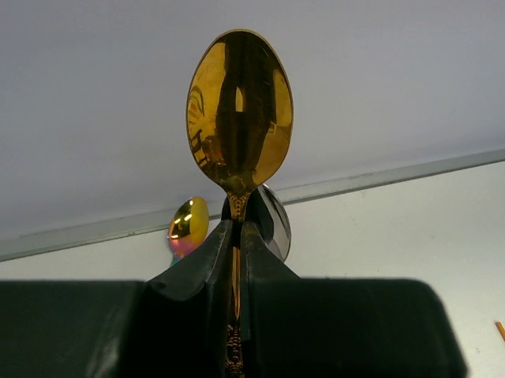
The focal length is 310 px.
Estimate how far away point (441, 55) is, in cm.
32.3
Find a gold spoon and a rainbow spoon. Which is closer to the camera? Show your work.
Gold spoon: at (240, 110), depth ≈ 11.4 cm
Rainbow spoon: at (189, 224), depth ≈ 32.6 cm
Comparison: 11.4 < 32.6
Answer: gold spoon
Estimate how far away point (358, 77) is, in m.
0.314
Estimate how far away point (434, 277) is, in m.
0.350
